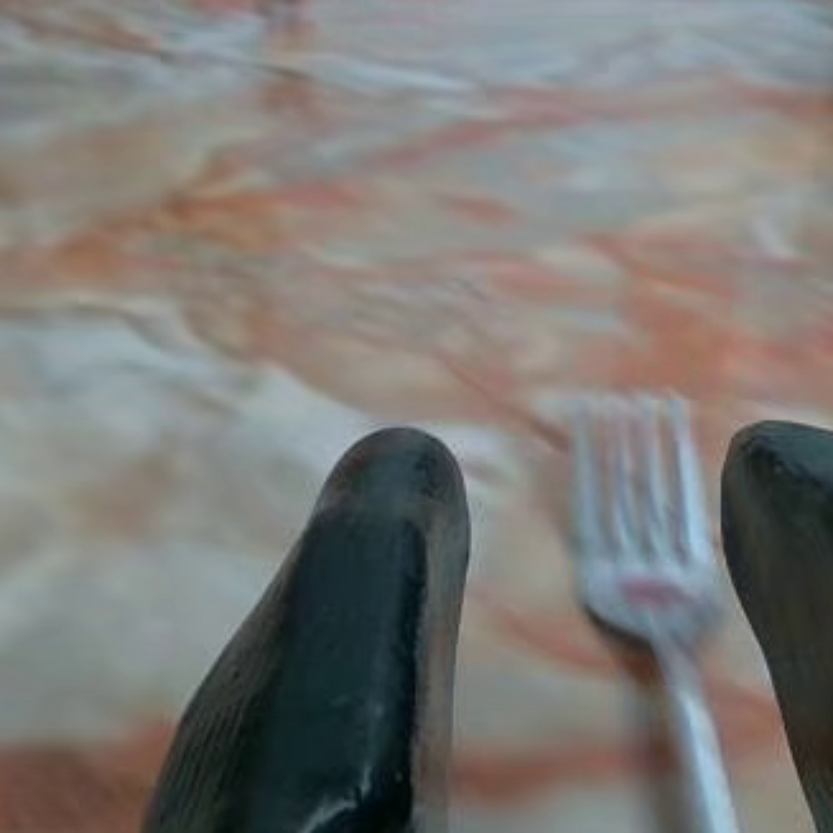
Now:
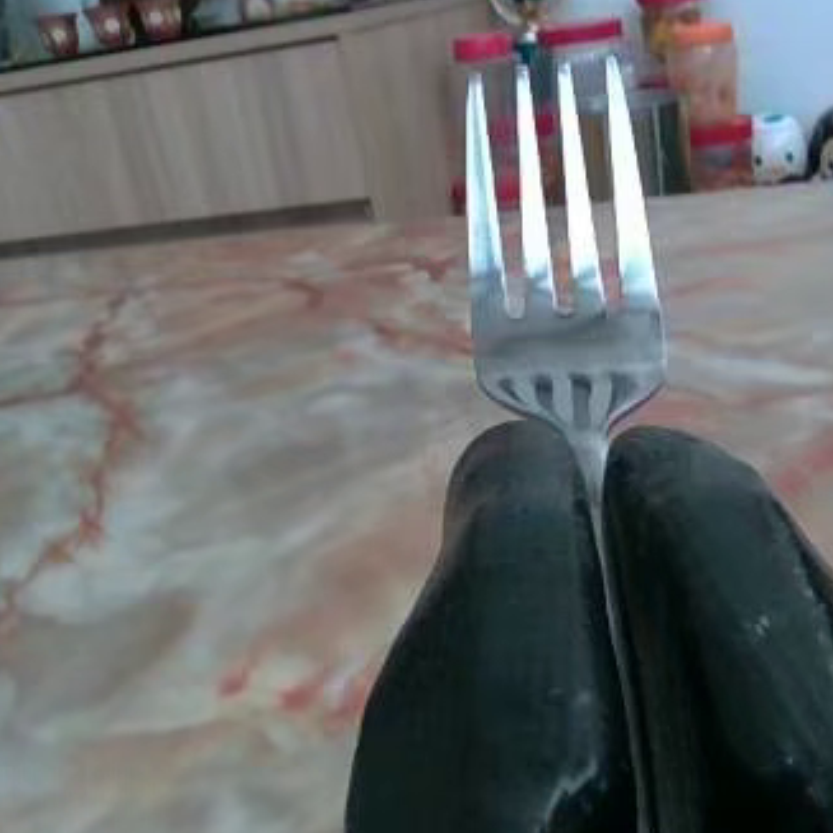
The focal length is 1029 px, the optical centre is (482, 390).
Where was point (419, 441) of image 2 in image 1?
[46, 107]
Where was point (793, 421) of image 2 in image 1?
[426, 116]
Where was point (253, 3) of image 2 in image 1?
out of view
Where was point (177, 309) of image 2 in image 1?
out of view
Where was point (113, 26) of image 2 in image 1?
out of view
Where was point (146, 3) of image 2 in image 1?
out of view
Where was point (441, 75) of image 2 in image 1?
out of view
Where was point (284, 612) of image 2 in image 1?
out of view
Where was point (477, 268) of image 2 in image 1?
moved
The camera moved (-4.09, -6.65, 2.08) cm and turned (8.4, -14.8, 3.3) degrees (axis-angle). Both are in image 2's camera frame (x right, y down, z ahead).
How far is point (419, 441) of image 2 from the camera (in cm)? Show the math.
Match in image 1: (46, 107)
Lens distortion: small
Without the rotation = (46, 107) rotated by (-8.4, 14.8, -3.3) degrees = (332, 294)
Disparity in y = 294 - 441 = -147 px
Pixels from centre = 294 - 390 = -96 px
Depth = (focal length * move down - pixels from centre * move ahead) / disparity = (1029 * (-6.65) - (-96) * 2.08) / (-147) = (-6842.85 - (-199.68)) / (-147) = -6643.17 / (-147) = 45.2 cm
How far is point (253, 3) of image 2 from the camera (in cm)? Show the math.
Match in image 1: out of view, so can't triangulate
Depth by eye ~ 121.0 cm
